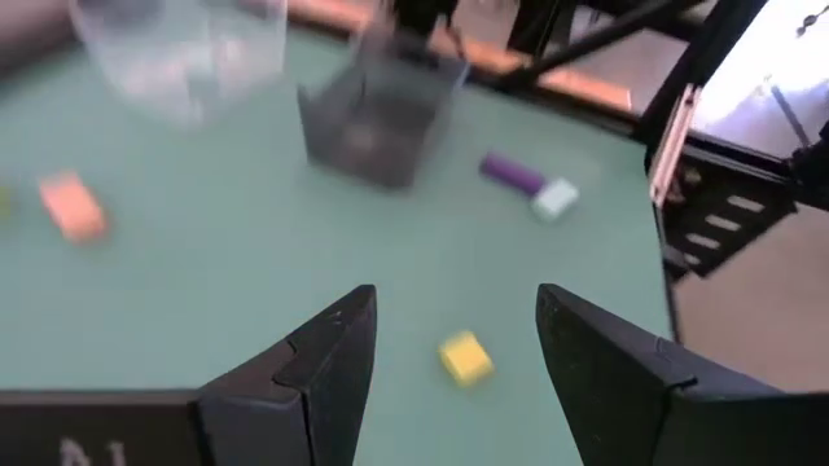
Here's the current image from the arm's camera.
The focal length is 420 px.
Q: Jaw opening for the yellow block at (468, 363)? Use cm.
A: Around 3.2 centimeters, I'd say.
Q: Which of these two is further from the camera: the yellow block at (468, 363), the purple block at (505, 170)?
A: The purple block is farther.
